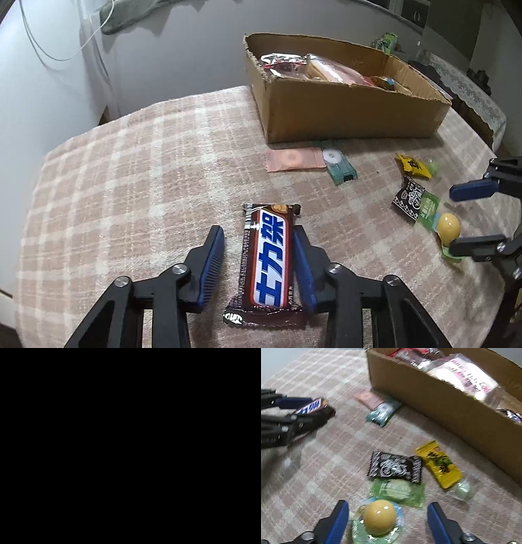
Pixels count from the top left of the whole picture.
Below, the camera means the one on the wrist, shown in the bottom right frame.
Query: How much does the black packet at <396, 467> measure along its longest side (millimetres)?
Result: 50 millimeters
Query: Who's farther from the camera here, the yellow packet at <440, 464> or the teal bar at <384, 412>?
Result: The teal bar
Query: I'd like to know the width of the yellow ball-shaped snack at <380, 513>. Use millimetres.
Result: 27 millimeters
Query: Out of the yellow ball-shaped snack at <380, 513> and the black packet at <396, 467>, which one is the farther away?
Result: The black packet
